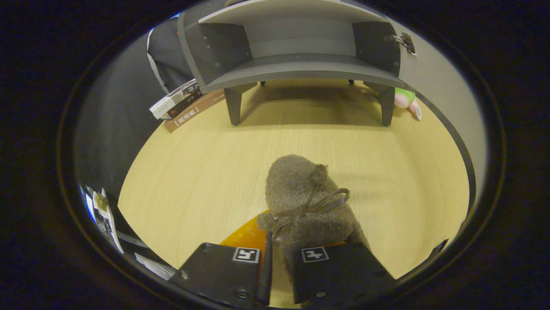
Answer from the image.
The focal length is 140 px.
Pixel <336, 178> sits 18.4 cm from the camera.
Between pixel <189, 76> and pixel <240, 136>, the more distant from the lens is pixel <189, 76>.
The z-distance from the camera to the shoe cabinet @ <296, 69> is 18.7 cm.
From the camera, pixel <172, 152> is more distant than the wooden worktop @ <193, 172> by 6.1 cm.
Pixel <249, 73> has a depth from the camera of 20.6 cm.
